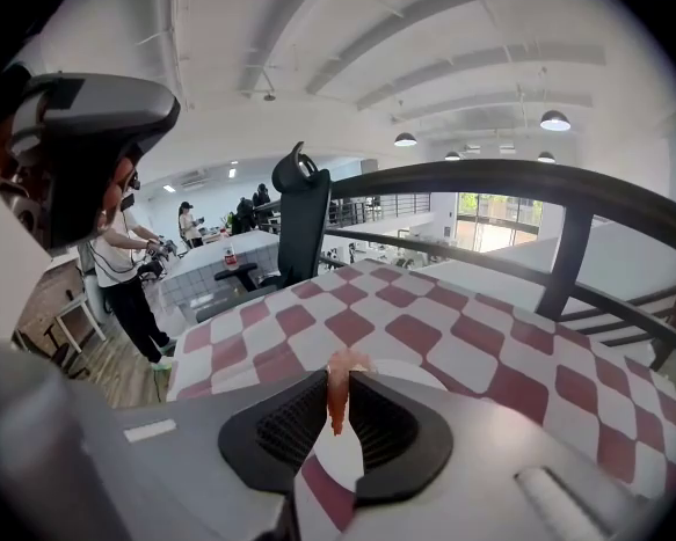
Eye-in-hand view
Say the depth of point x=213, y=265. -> 82.9 centimeters
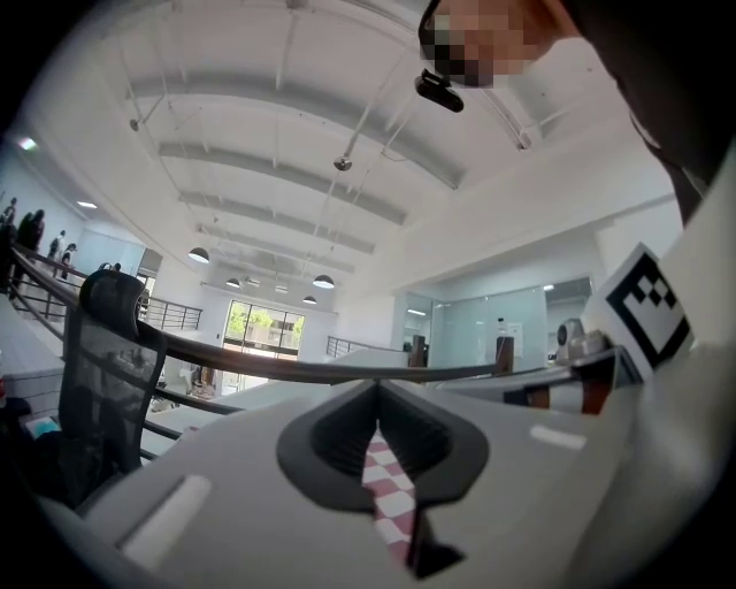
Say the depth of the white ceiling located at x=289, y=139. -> 193.6 centimeters
